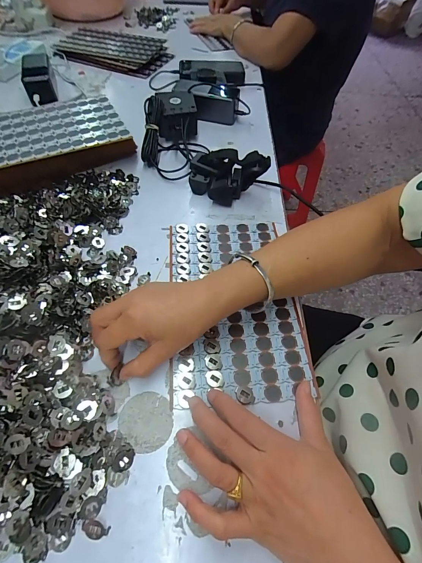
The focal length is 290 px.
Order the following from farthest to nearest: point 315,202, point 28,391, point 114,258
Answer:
point 315,202 > point 114,258 > point 28,391

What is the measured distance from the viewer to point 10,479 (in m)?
0.233

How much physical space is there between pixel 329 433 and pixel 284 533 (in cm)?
12.5

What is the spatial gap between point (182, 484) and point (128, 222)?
338mm

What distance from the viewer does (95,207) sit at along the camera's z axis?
418mm

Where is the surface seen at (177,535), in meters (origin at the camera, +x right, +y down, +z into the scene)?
(-0.028, 0.212, 0.239)

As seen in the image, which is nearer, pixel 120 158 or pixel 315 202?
pixel 120 158

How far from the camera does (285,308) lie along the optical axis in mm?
357

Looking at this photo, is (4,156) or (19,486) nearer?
(19,486)

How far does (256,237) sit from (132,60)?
0.628 metres

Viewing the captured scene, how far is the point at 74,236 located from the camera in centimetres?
39.7

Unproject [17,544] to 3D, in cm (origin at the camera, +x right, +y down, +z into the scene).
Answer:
(-15.6, 21.1, 23.0)

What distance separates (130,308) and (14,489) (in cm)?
17.0

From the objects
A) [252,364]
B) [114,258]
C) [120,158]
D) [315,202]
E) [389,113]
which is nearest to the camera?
[252,364]

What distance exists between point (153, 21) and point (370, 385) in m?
1.223

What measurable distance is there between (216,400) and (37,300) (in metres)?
0.226

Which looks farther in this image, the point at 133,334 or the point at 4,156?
the point at 4,156

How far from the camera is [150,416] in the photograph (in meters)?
0.288

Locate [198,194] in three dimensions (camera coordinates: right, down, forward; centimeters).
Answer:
(-2.1, -14.1, 46.6)

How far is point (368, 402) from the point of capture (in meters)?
0.284

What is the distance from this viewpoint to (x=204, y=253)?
0.396 meters

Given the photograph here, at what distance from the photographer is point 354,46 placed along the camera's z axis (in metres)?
0.780

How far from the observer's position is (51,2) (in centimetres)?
87.2
